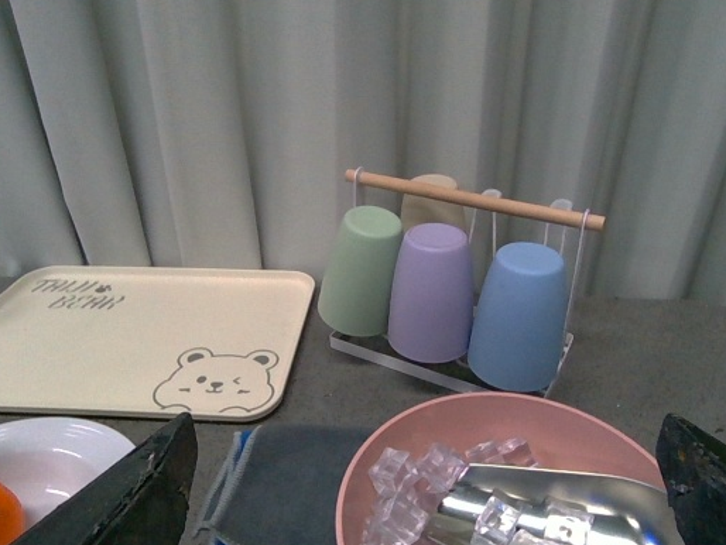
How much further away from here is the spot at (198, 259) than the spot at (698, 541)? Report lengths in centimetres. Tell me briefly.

Approximately 64.7 cm.

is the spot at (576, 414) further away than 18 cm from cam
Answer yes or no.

yes

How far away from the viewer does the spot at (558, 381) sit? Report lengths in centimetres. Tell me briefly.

It's roughly 55.5 cm from the lens.

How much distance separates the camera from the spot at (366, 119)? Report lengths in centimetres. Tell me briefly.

It's about 62.7 cm away.

